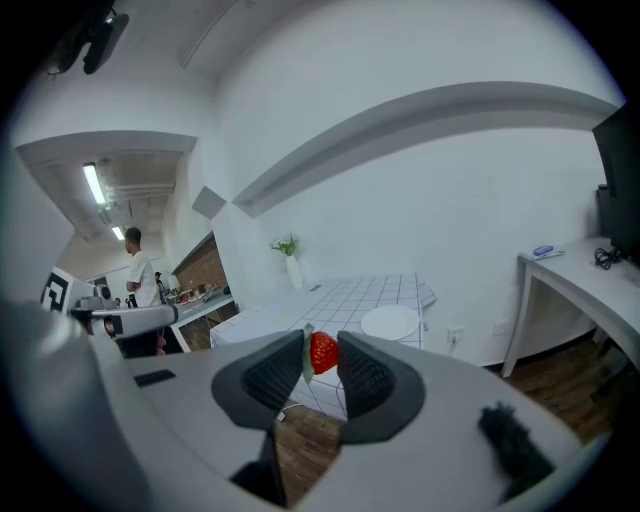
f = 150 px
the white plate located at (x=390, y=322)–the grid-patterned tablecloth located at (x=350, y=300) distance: 221 millimeters.
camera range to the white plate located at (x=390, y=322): 360 millimeters.
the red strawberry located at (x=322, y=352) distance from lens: 99 millimeters.
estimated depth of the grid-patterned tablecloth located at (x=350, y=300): 570 millimeters.
